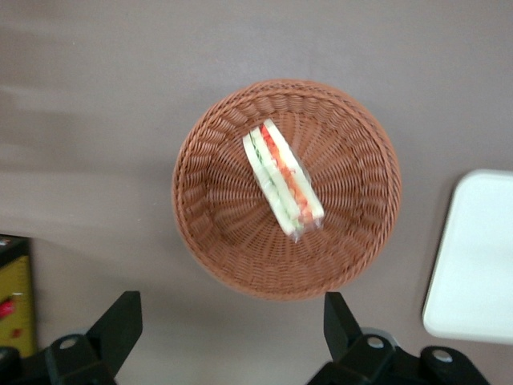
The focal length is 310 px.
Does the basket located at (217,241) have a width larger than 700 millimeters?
No.
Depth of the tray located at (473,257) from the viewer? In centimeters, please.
47.2 centimeters.
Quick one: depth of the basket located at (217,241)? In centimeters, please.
45.5 centimeters.
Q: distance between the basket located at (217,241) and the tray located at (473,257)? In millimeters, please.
390 millimeters.
